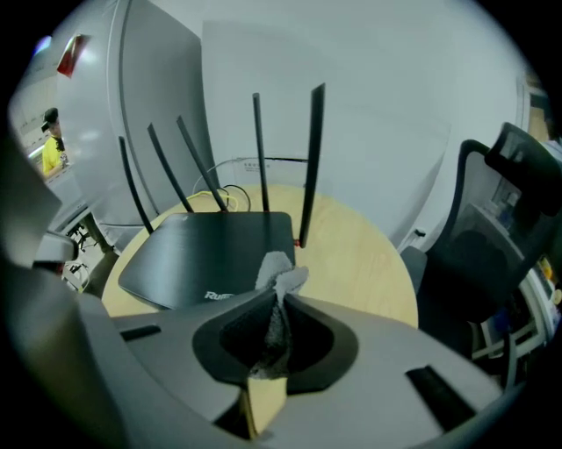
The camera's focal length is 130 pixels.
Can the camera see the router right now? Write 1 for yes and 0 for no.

1

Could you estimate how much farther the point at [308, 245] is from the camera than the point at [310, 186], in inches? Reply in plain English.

The distance from the camera to the point at [308, 245] exceeds that to the point at [310, 186] by 3.5 inches.

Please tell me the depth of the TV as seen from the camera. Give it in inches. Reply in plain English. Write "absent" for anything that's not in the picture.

absent

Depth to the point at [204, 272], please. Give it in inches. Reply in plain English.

In camera coordinates, the point at [204, 272] has a depth of 5.3 inches.

